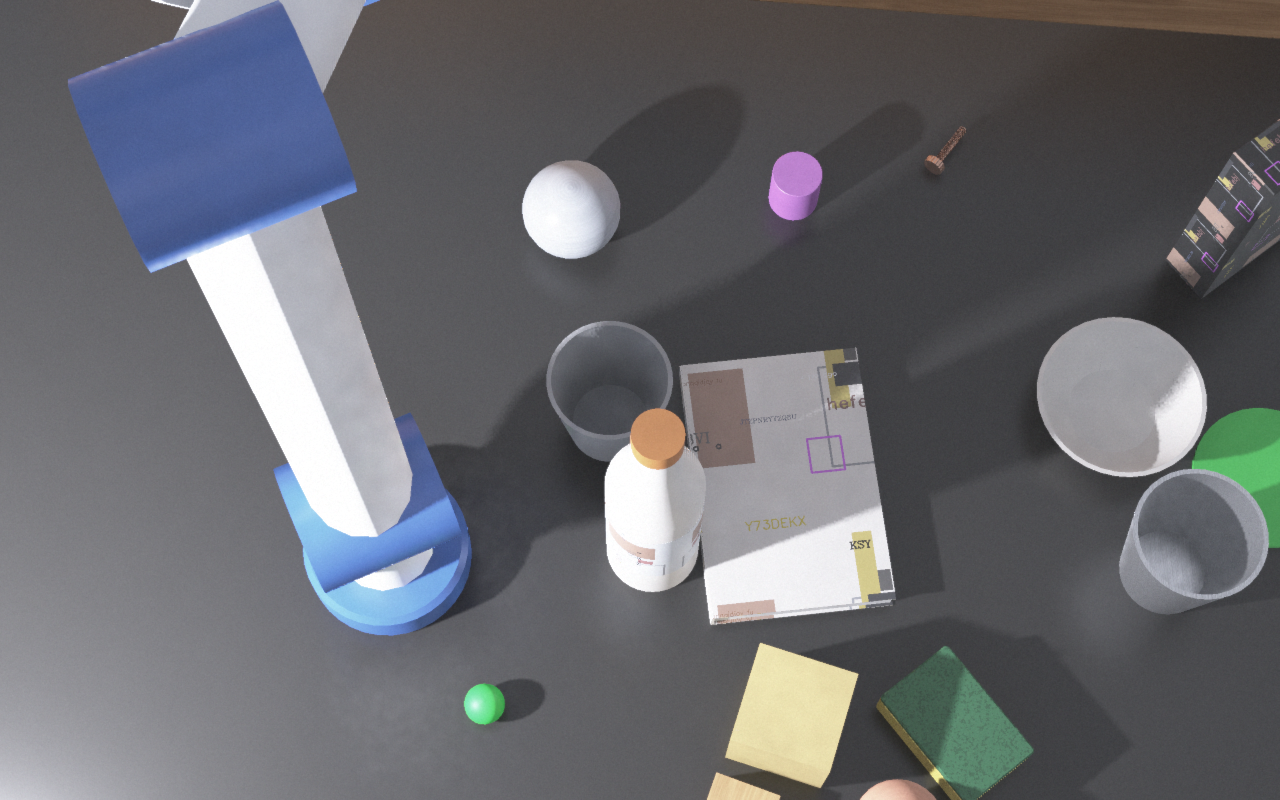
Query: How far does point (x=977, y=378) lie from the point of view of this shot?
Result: 1.35m
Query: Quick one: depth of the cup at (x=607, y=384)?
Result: 1.34m
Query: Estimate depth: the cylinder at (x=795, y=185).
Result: 1.36m
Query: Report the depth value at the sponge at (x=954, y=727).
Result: 1.24m
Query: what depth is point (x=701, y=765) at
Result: 1.26m
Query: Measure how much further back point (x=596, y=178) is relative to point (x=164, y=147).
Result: 0.59m
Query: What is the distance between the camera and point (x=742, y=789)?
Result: 1.23m
